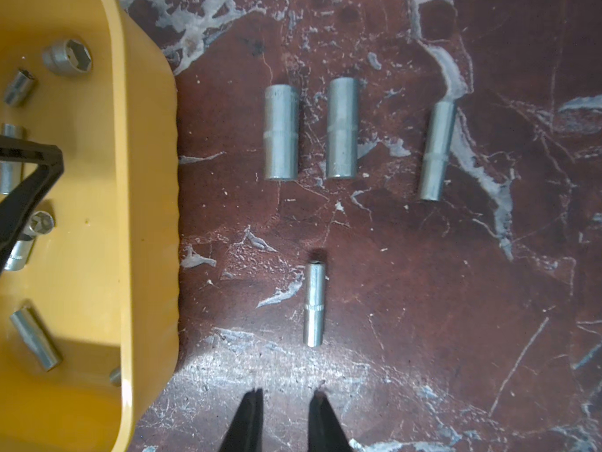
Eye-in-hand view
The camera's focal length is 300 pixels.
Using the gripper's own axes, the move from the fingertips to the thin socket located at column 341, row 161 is 1.2 inches to the right, 2.0 inches up and 3.9 inches forward.
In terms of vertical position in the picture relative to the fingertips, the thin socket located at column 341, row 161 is further up.
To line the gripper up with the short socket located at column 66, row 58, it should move 5.4 inches to the left and 3.8 inches up.
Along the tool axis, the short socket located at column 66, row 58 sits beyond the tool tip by 5.8 inches.
